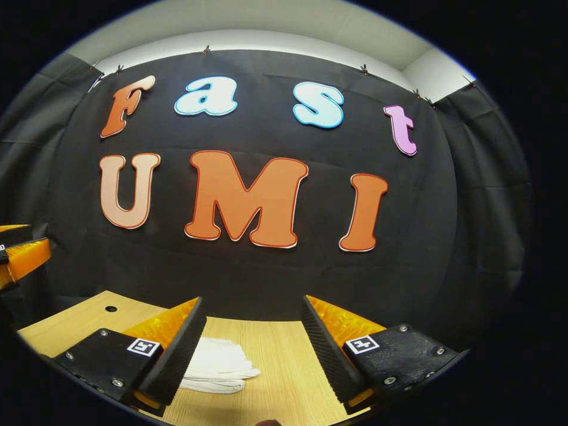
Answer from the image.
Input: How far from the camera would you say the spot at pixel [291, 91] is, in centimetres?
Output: 48.2 cm
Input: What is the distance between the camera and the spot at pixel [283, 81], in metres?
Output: 0.476 m
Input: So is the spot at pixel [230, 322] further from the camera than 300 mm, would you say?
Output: yes
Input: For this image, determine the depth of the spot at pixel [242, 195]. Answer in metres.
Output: 0.498 m
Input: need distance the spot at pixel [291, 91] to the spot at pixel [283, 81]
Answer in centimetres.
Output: 5.6 cm
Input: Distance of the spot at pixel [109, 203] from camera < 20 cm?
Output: no
